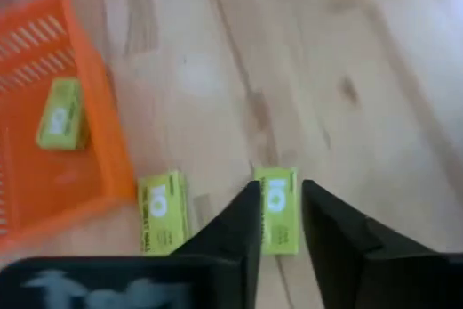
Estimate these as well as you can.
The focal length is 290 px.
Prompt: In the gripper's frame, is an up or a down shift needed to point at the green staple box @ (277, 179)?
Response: Move down.

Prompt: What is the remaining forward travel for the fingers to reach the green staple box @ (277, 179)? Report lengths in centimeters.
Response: 7.1 cm from the fingertips.

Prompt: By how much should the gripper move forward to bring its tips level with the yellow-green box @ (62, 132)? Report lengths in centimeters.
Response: Roughly 9.9 cm.

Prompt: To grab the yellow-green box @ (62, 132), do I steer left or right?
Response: That's left.

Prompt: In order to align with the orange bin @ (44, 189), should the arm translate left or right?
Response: Left.

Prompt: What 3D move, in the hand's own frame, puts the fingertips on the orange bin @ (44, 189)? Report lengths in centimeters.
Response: Move 16.8 cm to the left, 4.5 cm down and 8.9 cm forward.

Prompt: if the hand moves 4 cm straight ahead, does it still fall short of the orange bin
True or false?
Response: true

